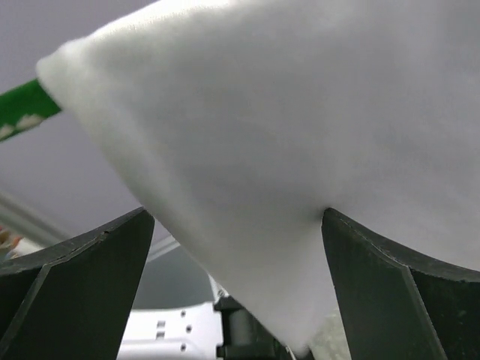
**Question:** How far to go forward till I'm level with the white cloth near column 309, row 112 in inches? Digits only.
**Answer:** 0.5

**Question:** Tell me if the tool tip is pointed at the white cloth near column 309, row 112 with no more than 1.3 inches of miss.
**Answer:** no

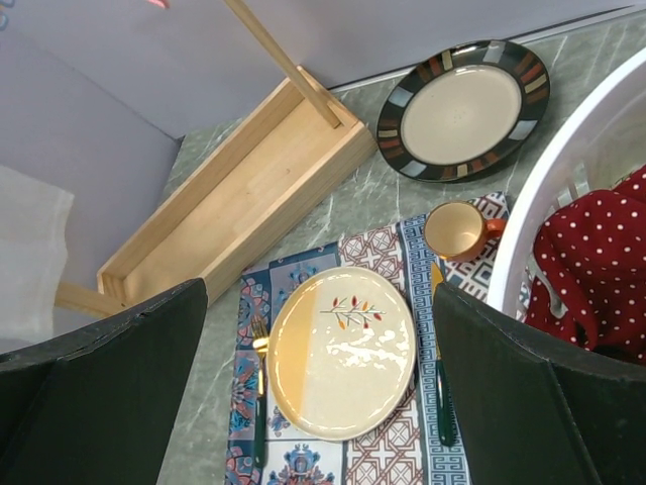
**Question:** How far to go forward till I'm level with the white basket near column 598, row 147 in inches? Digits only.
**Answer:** 6.8

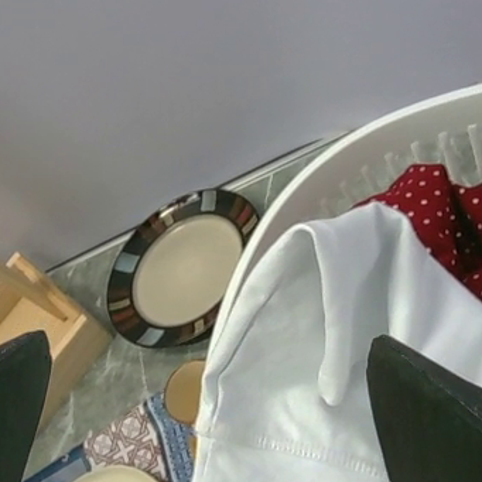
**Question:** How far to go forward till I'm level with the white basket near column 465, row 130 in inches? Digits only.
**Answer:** 11.2

